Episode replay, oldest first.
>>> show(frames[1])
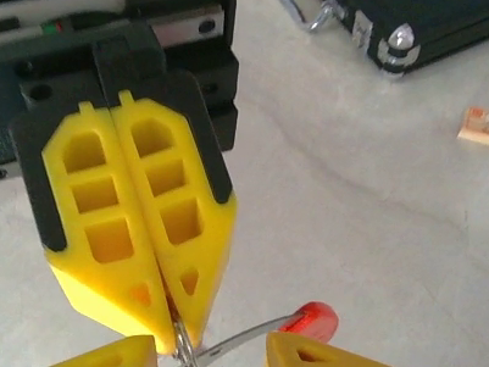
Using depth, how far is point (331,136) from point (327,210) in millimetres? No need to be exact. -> ~80mm
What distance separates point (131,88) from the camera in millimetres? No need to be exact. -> ~127mm
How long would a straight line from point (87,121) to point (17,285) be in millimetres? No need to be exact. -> ~349mm
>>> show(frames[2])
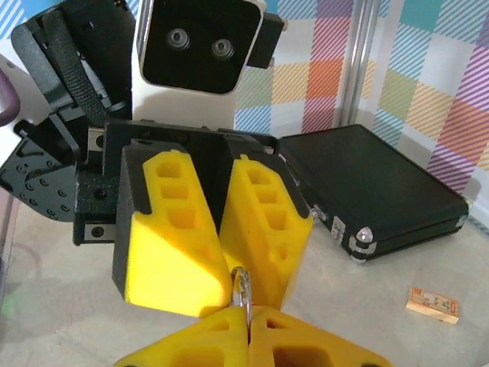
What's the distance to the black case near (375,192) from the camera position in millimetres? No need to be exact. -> ~552mm
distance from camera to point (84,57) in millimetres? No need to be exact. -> ~195mm
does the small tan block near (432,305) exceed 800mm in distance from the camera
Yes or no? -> no
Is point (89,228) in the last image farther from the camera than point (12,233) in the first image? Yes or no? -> no
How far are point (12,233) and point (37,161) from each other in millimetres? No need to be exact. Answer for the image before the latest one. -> ~365mm
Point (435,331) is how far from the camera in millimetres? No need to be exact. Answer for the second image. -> ~431mm
